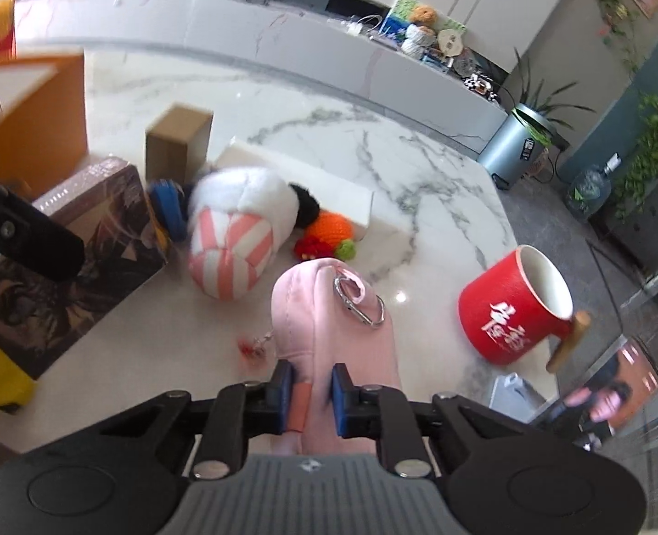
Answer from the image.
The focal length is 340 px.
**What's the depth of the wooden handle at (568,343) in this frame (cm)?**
Looks like 27 cm.

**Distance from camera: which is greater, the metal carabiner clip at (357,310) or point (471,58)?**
Point (471,58) is deeper.

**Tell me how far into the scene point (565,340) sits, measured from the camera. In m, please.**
Its depth is about 0.27 m.

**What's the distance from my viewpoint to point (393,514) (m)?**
0.04 m.

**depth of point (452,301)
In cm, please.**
I'd say 34 cm.

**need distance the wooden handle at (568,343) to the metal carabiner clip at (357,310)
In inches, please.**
Roughly 10 in.

